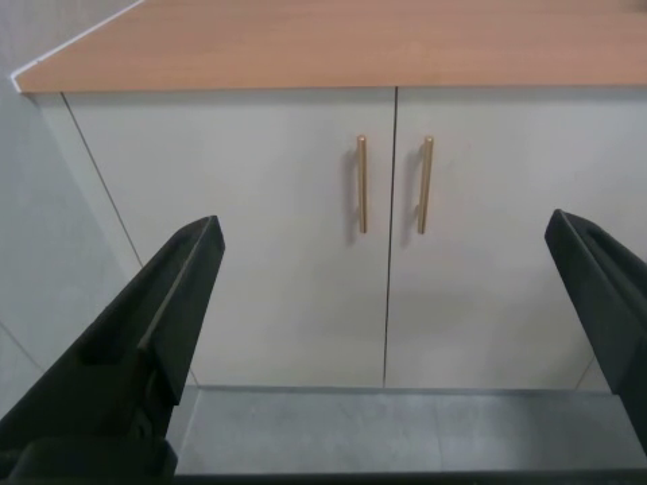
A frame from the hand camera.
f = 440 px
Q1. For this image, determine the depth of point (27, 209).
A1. 21.8 in

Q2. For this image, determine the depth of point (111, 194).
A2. 25.1 in

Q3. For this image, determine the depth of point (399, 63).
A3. 19.7 in

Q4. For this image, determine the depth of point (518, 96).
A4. 19.1 in

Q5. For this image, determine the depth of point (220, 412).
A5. 40.1 in

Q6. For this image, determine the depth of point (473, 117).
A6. 20.0 in

